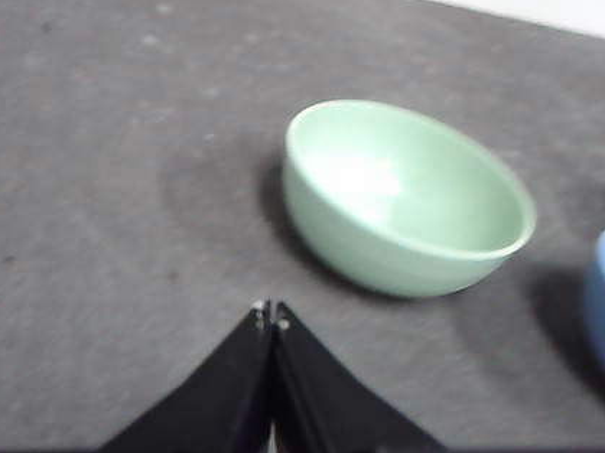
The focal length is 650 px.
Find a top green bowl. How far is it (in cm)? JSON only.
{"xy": [402, 202], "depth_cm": 40.4}
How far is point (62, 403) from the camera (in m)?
0.247
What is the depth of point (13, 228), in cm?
31.1
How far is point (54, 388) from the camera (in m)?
0.250
